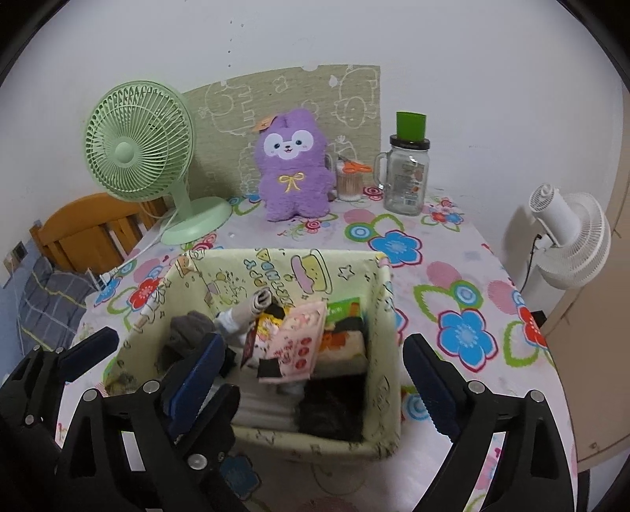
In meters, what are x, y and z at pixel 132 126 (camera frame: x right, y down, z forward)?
(-0.264, -0.209, 0.232)

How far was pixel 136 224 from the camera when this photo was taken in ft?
1.932

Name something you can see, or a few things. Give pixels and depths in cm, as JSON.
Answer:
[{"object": "rolled white sock", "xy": [244, 315], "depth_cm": 20.2}, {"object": "dark cloth", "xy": [335, 410], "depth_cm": 14.3}, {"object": "pale yellow fabric basket", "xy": [236, 272], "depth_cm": 21.5}, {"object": "purple plush toy", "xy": [293, 166], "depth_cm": 39.0}, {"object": "grey drawstring pouch", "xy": [189, 327], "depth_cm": 17.8}]

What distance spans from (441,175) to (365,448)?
1.912 ft

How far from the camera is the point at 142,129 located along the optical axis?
242 millimetres

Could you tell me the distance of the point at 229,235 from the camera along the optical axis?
16.54 inches

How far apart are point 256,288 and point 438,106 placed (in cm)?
51.6

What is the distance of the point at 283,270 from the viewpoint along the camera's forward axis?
209mm

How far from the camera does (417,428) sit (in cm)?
16.4

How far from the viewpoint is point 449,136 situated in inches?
16.70

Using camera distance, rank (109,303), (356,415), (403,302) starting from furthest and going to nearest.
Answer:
(109,303) > (403,302) > (356,415)

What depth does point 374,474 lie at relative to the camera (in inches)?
5.50

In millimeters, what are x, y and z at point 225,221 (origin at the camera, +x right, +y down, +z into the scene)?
(-177, -96, 459)

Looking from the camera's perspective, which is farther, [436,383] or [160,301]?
[160,301]

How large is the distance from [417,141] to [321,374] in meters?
0.372

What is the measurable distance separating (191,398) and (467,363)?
24.7 cm

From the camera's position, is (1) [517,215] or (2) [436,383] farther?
(1) [517,215]

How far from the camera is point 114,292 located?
330 millimetres
